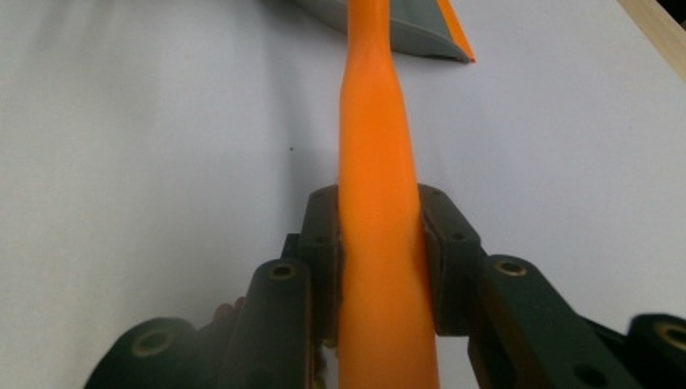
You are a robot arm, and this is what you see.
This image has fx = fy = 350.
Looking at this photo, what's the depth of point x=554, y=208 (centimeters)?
About 18.6cm
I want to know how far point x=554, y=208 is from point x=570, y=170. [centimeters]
About 3.3cm
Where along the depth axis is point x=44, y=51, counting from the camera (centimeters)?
About 20.2cm
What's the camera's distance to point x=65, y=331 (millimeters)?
About 127mm
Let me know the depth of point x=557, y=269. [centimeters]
About 16.6cm
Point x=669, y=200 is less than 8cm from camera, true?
No
